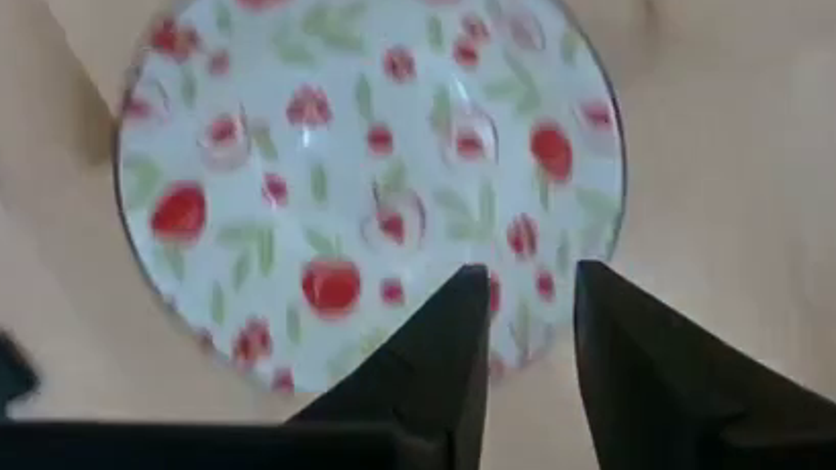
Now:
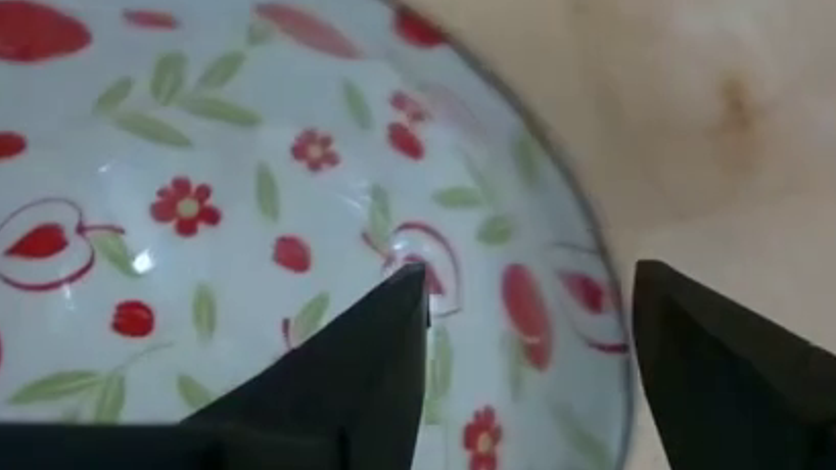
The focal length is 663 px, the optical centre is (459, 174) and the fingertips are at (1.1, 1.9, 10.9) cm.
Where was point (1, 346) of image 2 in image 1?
[205, 200]
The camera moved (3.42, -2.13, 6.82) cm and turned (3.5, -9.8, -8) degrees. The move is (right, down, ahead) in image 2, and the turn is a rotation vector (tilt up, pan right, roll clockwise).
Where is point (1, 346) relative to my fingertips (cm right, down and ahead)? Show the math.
Same point in image 1: (205, 200)
Lens distortion: small
Without the rotation = (205, 200) rotated by (-3.5, 9.8, 8) degrees = (324, 212)
Shift in x = 324 - 1 = 323 px
Pixels from centre = 324 - 459 = -135 px
Depth = (focal length * move right - pixels from centre * move ahead) / shift = (663 * 3.42 - (-135) * 6.82) / 323 = (2267.46 - (-920.7)) / 323 = 3188.16 / 323 = 9.9 cm
Right of the camera = (x - centre x) * depth / focal length = (1 - 459) * 9.9 / 663 = -6.8 cm
Down from the camera = (y - centre y) * depth / focal length = (346 - 174) * 9.9 / 663 = 2.6 cm
Offset = (right, down, depth) - fingertips = (-6.8, 2.6, 9.9) - (1.1, 1.9, 10.9) = (-7.9, 0.7, -1.0) cm
Is that point where the fingertips would close? no
